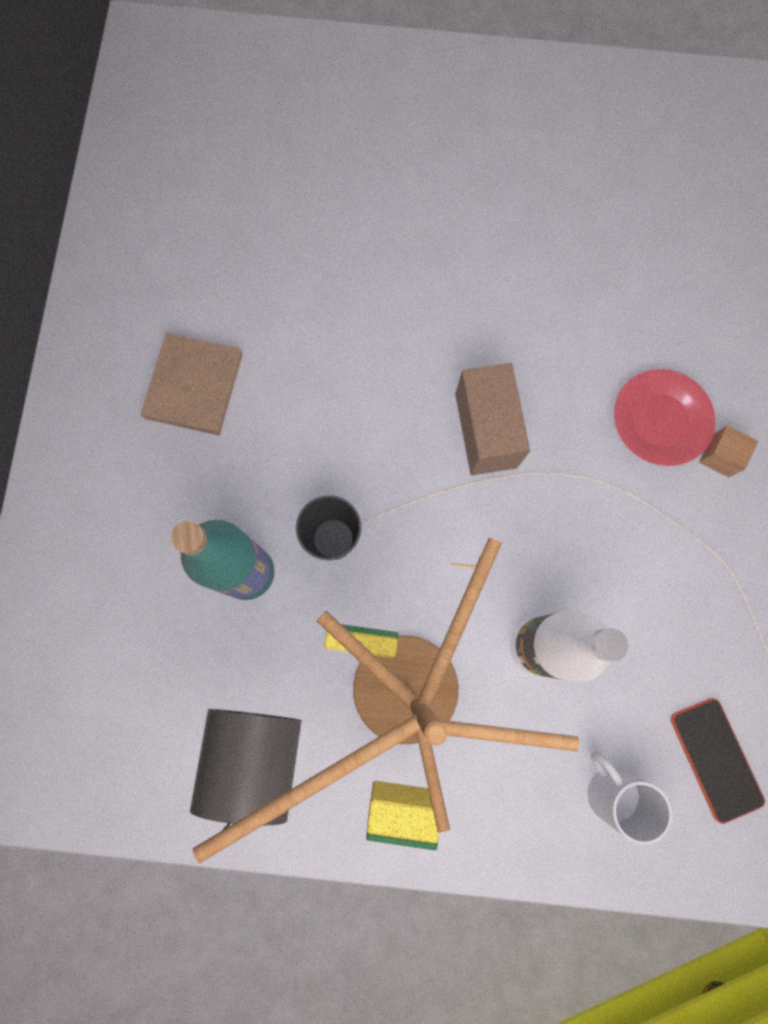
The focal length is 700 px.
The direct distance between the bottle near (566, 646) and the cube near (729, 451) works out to 42 cm.
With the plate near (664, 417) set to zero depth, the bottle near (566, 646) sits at -28 cm.
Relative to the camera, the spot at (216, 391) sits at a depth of 97 cm.
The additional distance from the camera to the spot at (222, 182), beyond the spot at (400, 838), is 44 cm.
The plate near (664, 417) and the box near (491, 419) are 28 cm apart.
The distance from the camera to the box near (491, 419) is 90 cm.
